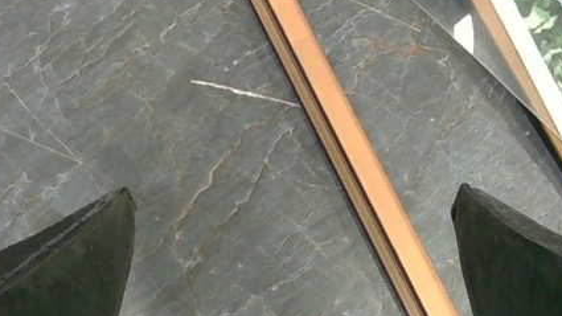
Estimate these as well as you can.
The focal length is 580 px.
| the pane seen at (7,60) left/right of gripper | Left |
| TCP approach distance the pane seen at (7,60) | 15 centimetres |
